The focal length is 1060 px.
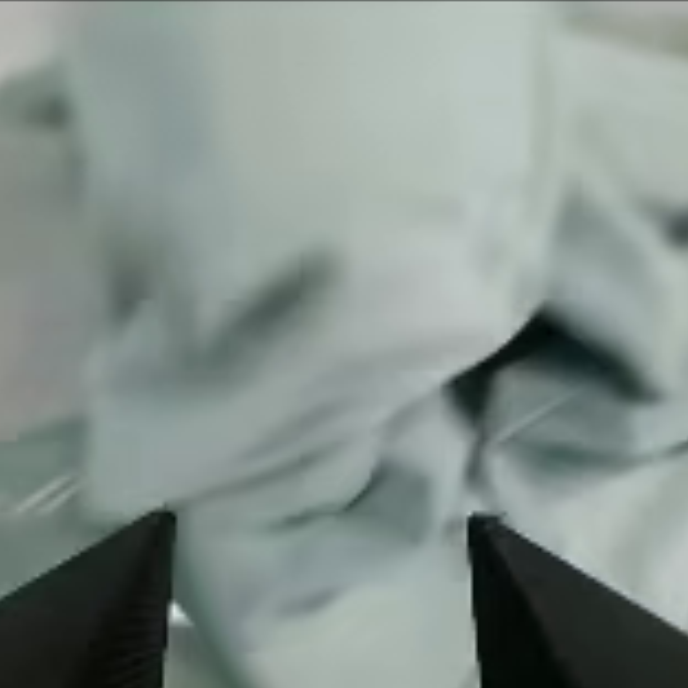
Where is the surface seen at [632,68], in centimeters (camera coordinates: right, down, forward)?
(10.0, -9.6, 37.2)

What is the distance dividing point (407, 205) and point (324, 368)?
55 mm

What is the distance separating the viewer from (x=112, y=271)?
25.9cm

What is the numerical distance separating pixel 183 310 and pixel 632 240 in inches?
7.45

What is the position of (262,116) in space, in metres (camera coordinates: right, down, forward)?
(-0.021, -0.059, 0.278)

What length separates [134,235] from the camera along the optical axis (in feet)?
0.858

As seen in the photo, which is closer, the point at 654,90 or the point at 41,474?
the point at 41,474

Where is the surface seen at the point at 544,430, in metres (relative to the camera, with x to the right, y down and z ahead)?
(0.072, 0.031, 0.381)

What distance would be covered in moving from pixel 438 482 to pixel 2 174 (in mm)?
177

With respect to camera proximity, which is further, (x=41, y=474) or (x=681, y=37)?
(x=681, y=37)

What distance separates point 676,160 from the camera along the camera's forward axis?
1.312 feet

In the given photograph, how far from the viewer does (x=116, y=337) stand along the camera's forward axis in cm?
26.4

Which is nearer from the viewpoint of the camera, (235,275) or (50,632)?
(50,632)

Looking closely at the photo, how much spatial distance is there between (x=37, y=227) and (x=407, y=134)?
0.116m

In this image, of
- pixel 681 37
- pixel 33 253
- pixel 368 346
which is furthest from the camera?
pixel 681 37

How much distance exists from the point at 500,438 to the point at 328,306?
96mm

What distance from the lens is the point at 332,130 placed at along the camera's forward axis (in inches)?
11.56

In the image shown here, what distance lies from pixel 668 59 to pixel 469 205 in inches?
4.31

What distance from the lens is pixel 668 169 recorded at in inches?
15.63

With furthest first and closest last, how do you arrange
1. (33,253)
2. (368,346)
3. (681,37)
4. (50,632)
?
(681,37) > (368,346) > (33,253) > (50,632)

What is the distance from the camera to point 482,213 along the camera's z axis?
0.337 meters

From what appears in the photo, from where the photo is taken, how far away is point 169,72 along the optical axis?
0.848 ft

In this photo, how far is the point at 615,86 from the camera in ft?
1.207
